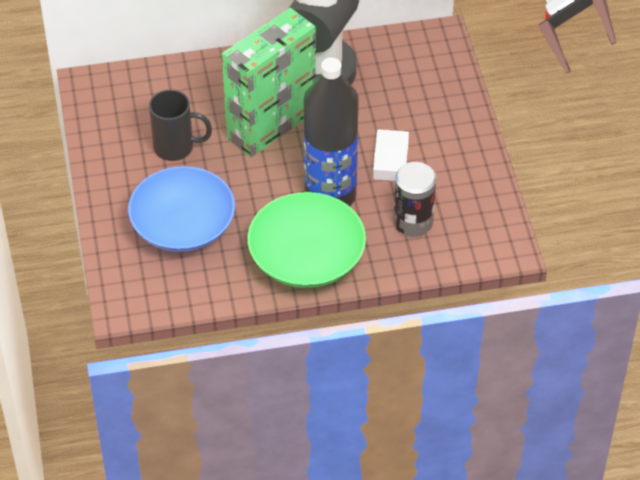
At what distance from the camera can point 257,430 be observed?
2719mm

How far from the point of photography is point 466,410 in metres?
2.781

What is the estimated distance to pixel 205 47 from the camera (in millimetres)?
3589

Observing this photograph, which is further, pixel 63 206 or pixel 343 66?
pixel 63 206

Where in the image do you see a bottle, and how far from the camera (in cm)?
(331,135), 306.0 cm

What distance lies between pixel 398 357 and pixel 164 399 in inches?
12.82

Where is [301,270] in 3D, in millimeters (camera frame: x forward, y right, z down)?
(3132, -30, 50)

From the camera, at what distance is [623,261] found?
4160 millimetres

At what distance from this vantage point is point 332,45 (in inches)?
130.53

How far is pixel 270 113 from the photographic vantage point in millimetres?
3248

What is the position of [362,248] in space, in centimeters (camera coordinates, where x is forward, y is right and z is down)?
(310.0, 6.9, 1.4)

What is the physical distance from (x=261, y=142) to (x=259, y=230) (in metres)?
0.202

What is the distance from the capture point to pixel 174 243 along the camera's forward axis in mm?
3166

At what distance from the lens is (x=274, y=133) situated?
10.814 feet

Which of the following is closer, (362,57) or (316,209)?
(316,209)

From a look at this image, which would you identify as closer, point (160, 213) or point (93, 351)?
point (160, 213)

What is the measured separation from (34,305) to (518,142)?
115.6 centimetres

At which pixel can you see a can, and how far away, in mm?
[414,199], 3098 mm

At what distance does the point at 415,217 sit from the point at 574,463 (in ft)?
1.580
